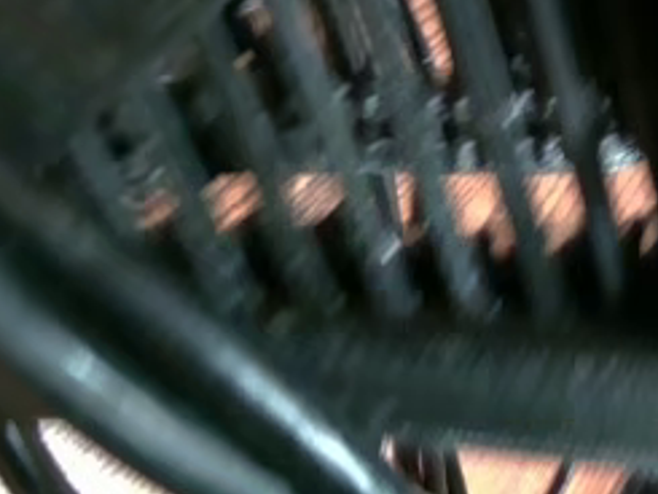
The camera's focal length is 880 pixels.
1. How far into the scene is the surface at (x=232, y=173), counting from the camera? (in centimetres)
6.0 cm
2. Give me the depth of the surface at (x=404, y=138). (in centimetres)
5.9 cm
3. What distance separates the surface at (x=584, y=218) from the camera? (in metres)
0.058 m
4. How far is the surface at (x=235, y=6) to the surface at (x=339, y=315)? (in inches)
0.8 in
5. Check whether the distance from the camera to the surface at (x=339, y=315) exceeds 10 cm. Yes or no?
no
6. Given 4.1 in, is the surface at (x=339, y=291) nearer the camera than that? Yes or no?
yes
